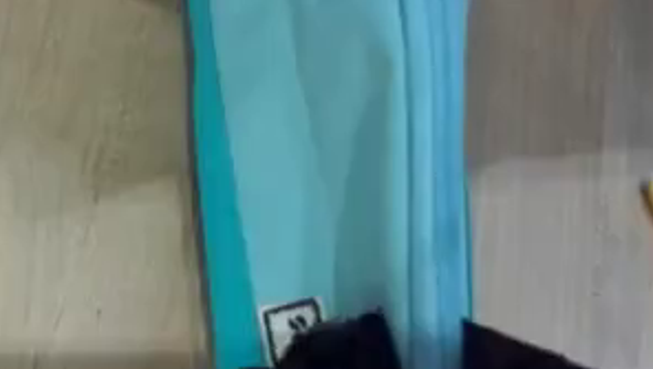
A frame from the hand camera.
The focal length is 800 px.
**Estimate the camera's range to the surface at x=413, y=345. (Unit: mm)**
169 mm.

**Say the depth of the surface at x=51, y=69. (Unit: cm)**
27 cm.

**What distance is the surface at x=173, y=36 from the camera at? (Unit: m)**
0.28 m.

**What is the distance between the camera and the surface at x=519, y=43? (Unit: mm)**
321 mm.

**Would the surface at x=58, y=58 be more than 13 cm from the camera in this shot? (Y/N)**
Y.

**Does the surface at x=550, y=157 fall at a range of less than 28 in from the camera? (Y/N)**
Y.

